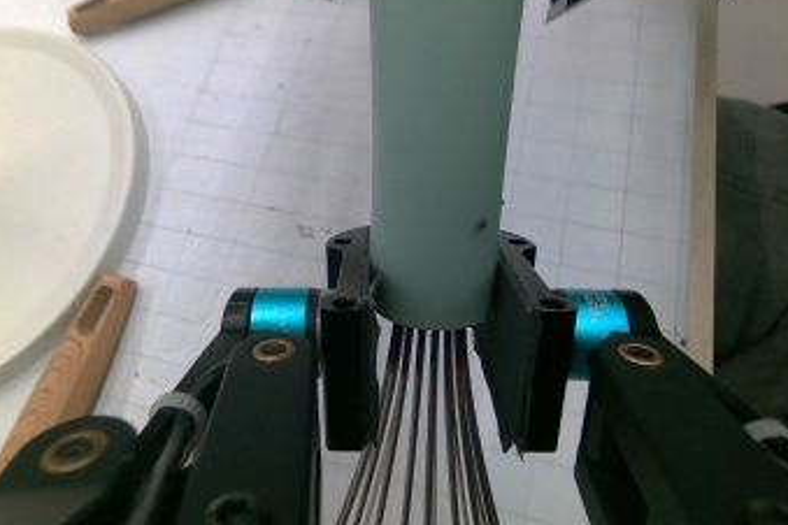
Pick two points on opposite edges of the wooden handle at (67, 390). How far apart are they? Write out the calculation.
Actual span ~ 2.2 cm
Endpoints: (43, 377), (92, 404)
Span in pixels = sqrt((92 - 43)**2 + (404 - 377)**2) = 56 px
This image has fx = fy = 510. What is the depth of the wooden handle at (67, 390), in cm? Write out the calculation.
Depth = focal length * actual span / span in pixels = 510 * 2.2 / 56 = 20.0 cm
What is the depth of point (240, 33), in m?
0.277
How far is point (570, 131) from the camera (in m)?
0.234
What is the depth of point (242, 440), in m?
0.053
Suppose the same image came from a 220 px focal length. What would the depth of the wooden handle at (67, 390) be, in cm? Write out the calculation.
Depth = focal length * actual span / span in pixels = 220 * 2.2 / 56 = 8.6 cm
